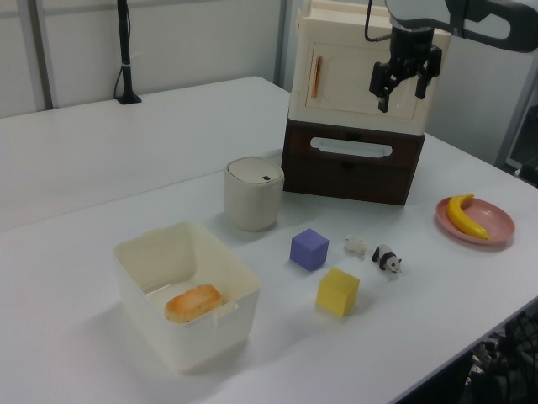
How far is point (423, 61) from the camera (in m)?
0.98
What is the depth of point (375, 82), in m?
0.98
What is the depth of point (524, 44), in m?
0.64
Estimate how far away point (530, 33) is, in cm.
63.1
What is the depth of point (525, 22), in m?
0.63
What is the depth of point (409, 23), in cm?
76.6
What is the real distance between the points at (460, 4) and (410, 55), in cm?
24.6
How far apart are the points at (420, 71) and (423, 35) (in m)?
0.09
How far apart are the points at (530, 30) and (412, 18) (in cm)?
17.6
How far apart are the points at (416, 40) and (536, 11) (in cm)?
30.1
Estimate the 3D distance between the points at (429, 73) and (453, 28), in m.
0.32
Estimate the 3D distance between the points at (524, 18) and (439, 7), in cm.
12.1
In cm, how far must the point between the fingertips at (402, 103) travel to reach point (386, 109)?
5.0
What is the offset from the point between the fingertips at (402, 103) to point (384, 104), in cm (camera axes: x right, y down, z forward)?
-4.3, 0.9, -3.1
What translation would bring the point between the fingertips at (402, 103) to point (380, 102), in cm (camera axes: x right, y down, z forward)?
-5.1, 0.4, -3.2
